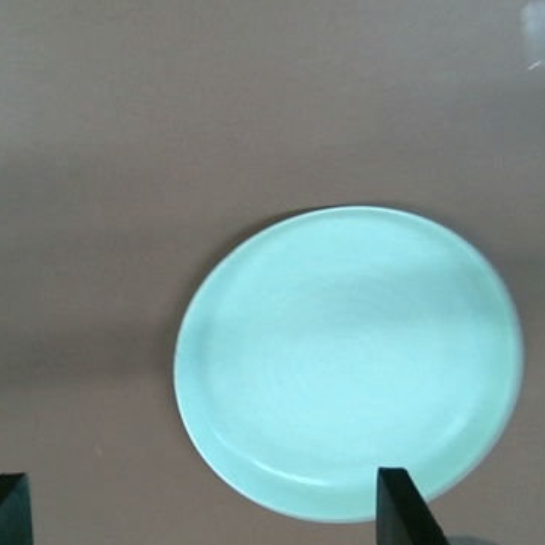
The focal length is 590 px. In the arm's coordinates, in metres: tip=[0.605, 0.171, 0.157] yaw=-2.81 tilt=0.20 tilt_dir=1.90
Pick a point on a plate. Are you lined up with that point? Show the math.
Plate: at (350, 347)
Where the gripper would land: (221, 295)
Gap right in the picture ≈ 0.070 m
Gap up in the picture ≈ -0.033 m
Picture right, in the arm's axes = (cos(yaw), sin(yaw)) = (cos(-2.81), sin(-2.81)) = (-0.946, -0.326)
Picture up, in the arm's axes = (-sin(yaw), cos(yaw)) = (0.326, -0.946)
Move = gap right × picture right + gap up × picture up = 0.070 × (-0.946, -0.326) + (-0.033) × (0.326, -0.946) = (-0.077, 0.008) m
New position = tip + move = (0.605, 0.171) + (-0.077, 0.008) = (0.528, 0.179) m
Distance to move = √((-0.077)² + 0.008²) = 0.077 m
Lined up (within 0.02 m)? 0.077 ≥ 0.02, so no
